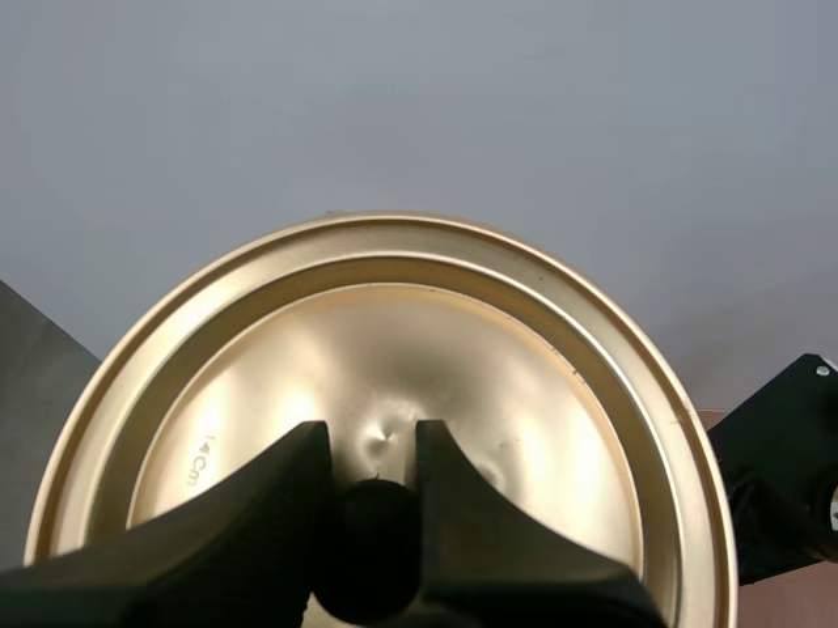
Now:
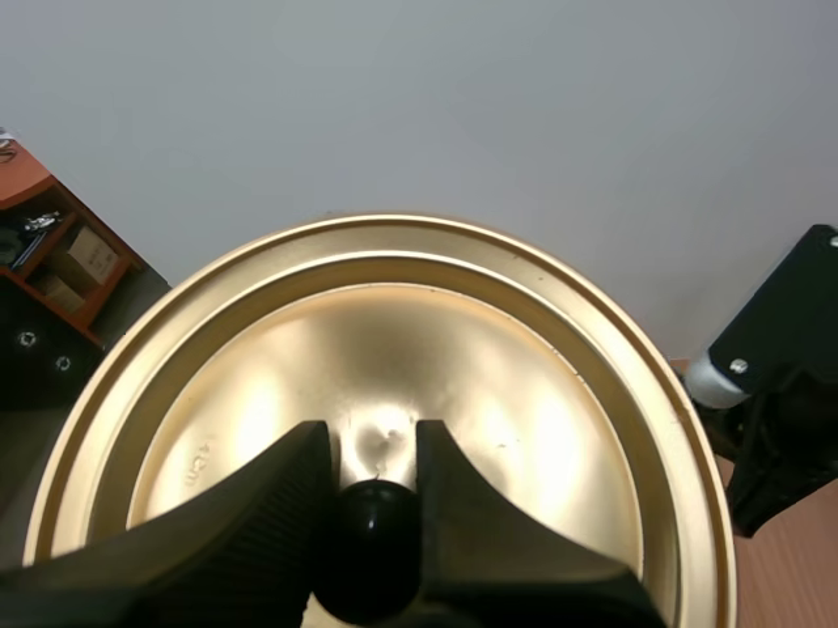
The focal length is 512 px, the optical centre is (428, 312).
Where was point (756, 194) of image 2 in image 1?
[686, 270]
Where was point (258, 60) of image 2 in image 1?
[134, 41]
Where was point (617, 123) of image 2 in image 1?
[563, 183]
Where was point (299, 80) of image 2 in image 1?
[190, 75]
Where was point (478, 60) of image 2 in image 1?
[418, 91]
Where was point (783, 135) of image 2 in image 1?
[723, 220]
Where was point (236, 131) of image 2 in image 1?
[101, 122]
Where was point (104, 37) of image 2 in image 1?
out of view
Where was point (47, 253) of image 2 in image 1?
out of view
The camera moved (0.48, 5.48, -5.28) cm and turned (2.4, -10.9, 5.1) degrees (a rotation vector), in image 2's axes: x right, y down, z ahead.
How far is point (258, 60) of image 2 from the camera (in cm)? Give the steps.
Match in image 1: (134, 41)
Lens distortion: small
With the camera's turn undone = (134, 41) rotated by (-2.4, 10.9, -5.1) degrees = (237, 110)
Parallax in y = 110 - 60 = 50 px
Pixels from centre = 110 - 312 = -202 px
Depth = (focal length * move down - pixels from centre * move ahead) / parallax = (512 * 5.48 - (-202) * (-5.28)) / 50 = (2805.76 - 1066.56) / 50 = 1739.2 / 50 = 34.8 cm
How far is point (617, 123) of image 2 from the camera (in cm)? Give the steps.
Match in image 1: (563, 183)
Lens distortion: small
With the camera's turn undone = (563, 183) rotated by (-2.4, 10.9, -5.1) degrees = (660, 181)
Parallax in y = 181 - 123 = 58 px
Pixels from centre = 181 - 312 = -131 px
Depth = (focal length * move down - pixels from centre * move ahead) / parallax = (512 * 5.48 - (-131) * (-5.28)) / 58 = (2805.76 - 691.68) / 58 = 2114.08 / 58 = 36.4 cm
